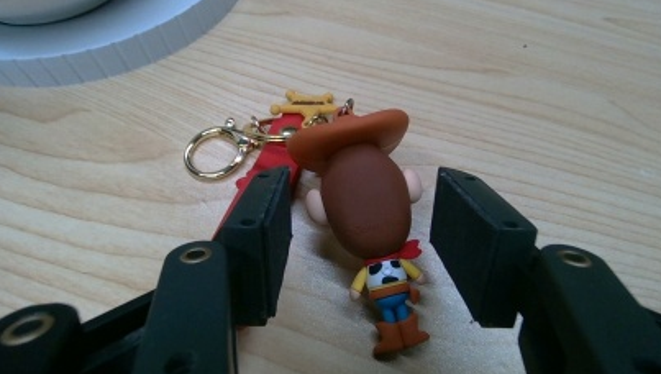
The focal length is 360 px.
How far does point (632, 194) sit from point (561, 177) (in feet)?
0.082

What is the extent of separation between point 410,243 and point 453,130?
0.064m

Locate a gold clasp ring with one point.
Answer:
(210,151)

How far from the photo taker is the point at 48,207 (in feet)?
0.424

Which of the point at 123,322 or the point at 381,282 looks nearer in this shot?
the point at 123,322

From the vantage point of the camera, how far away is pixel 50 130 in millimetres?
147

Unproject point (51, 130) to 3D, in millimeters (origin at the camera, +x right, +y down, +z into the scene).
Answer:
(-115, -23, 147)

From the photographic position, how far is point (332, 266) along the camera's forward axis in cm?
11.7

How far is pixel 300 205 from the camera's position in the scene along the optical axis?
5.04 inches

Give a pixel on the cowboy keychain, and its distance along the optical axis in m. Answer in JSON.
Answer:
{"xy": [368, 225], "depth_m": 0.100}

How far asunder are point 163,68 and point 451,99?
0.132 meters

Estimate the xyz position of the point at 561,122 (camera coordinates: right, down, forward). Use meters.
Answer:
(0.096, -0.027, 0.146)

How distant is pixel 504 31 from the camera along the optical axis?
0.176 metres

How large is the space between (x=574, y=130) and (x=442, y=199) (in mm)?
92

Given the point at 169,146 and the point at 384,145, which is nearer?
the point at 384,145

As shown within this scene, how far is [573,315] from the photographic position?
0.052 metres

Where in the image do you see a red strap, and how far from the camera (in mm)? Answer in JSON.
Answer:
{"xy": [276, 155], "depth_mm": 132}

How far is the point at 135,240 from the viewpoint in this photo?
0.122 meters

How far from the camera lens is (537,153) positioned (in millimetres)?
139

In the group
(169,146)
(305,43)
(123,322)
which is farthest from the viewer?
(305,43)
